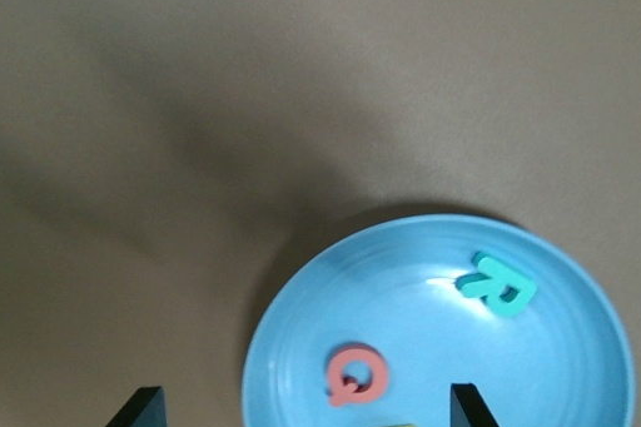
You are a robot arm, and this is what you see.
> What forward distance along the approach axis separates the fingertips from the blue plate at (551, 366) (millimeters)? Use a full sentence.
The along-axis distance from the fingertips to the blue plate at (551, 366) works out to 90 mm.
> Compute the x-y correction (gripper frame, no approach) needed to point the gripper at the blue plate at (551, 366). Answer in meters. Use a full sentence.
The sideways and vertical offset from the gripper's axis to the blue plate at (551, 366) is 0.125 m to the right and 0.032 m down.
